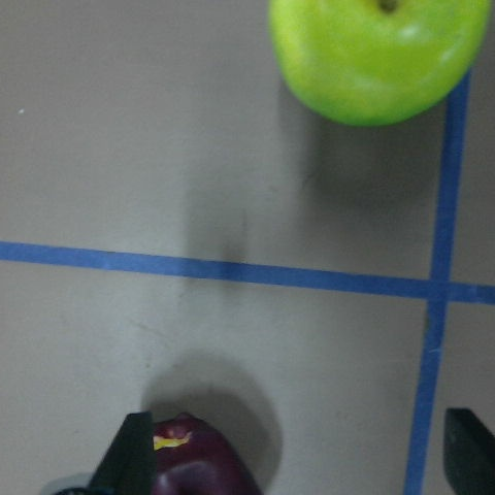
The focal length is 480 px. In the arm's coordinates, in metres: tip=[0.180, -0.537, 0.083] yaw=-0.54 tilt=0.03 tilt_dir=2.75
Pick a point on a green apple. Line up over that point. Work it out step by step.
Green apple: pixel (369, 62)
Spot straight below the gripper: (288, 339)
Gap right in the image ~ 0.028 m
Gap up in the image ~ 0.121 m
Image right, in the arm's axes = (cos(yaw), sin(yaw)) = (cos(-0.54), sin(-0.54)) = (0.858, -0.514)
Image up, in the arm's axes = (-sin(yaw), cos(yaw)) = (0.514, 0.858)
Move = gap right * image right + gap up * image up = 0.028 * (0.858, -0.514) + 0.121 * (0.514, 0.858) = (0.086, 0.089) m
Goal = tip + move = (0.180, -0.537) + (0.086, 0.089) = (0.266, -0.448) m
Distance to move = sqrt(0.086**2 + 0.089**2) = 0.124 m
Lined up before moving (within 0.02 m)? 0.124 >= 0.02, so no
